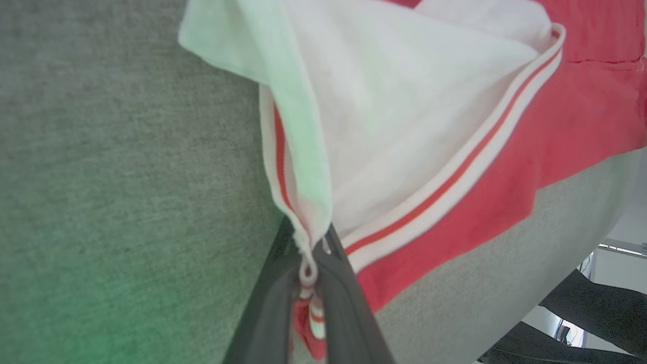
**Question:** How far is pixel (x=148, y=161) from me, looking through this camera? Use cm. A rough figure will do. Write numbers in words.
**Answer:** seven centimetres

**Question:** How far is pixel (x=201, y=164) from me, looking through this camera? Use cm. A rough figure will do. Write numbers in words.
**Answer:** eight centimetres

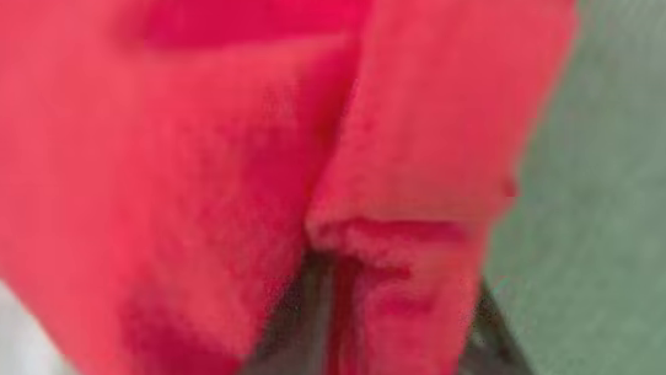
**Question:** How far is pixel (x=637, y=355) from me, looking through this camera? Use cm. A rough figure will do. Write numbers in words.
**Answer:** eleven centimetres

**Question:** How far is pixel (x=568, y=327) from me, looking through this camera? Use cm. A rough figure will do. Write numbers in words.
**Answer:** twelve centimetres

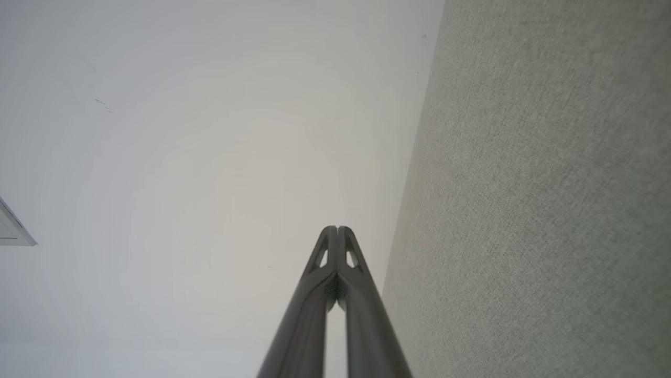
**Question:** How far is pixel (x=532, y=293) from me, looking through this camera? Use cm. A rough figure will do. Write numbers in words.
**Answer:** sixteen centimetres

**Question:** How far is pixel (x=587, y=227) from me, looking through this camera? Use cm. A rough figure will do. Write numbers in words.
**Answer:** twelve centimetres

